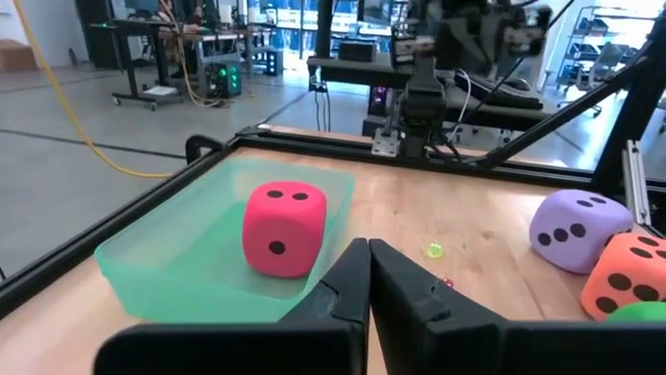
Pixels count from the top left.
How far must the fingertips go to be at the teal tray at pixel (183,280)? 211 mm
how far is the red die at pixel (285,211) off the gripper centerline, left or right? 59 mm to the left
What is the projected distance from the fingertips to the purple die at pixel (579,218) along the approach direction? 254 mm
For the next grasp on the purple die at pixel (579,218), shift left or shift right? Right
